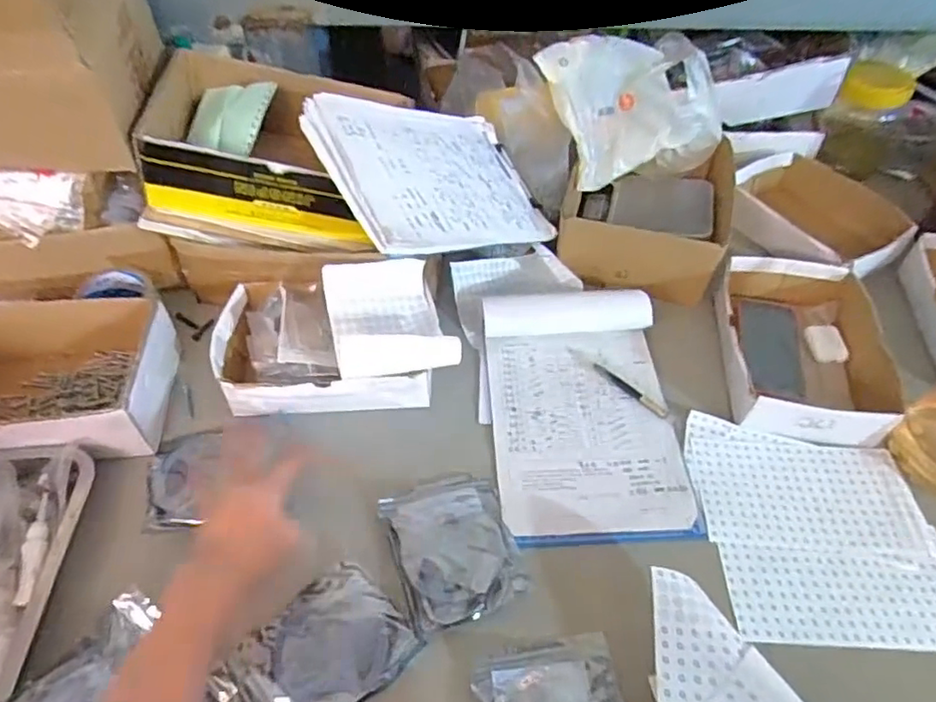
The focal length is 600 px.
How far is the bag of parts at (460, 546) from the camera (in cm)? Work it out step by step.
Endpoints: (430, 481), (477, 620)
Real size ≈ 14.6 cm
Size in pixels = √((477 - 430)² + (620 - 481)²) = 147 px
Depth = focal length · real size / size in pixels = 600 · 14.6 / 147 = 59.6 cm
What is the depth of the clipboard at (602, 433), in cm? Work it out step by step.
Endpoints: (594, 290), (592, 534)
Real size ≈ 28.7 cm
Size in pixels = √((594 - 592)² + (534 - 290)²) = 244 px
Depth = focal length · real size / size in pixels = 600 · 28.7 / 244 = 70.6 cm
